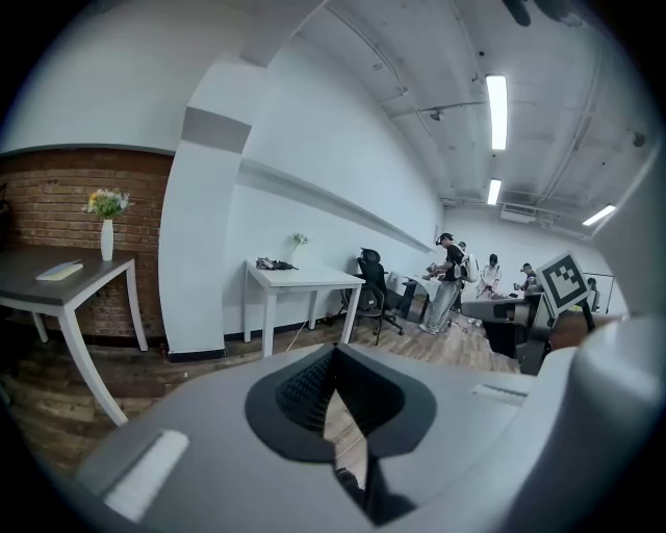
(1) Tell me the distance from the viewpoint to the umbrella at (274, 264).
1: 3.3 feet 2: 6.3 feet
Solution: 1
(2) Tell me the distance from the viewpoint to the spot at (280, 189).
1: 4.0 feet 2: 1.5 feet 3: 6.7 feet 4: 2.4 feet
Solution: 1
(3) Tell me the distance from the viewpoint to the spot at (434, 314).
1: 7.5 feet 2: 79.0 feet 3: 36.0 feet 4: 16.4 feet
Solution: 1
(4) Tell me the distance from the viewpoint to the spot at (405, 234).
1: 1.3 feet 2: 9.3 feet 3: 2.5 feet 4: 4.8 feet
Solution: 2
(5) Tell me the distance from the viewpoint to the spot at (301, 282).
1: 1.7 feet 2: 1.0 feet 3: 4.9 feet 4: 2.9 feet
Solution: 4
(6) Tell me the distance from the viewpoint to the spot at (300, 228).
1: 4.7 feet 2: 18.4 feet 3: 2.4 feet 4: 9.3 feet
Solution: 1
